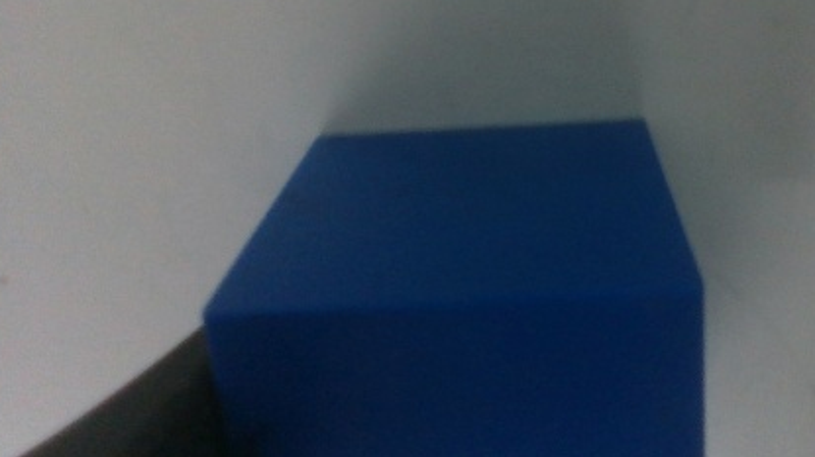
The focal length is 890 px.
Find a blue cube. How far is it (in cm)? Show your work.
Pixel: (454, 310)
Endpoints: (211, 300), (702, 300)
Apparent span = 702 - 211 = 491 px
True span: about 5.2 cm
Distance from the camera = focal length * true span / apparent span = 890 * 5.2 / 491 = 9.4 cm
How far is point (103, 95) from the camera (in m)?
0.136
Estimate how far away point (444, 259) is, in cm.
9.8
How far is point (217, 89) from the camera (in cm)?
13.6
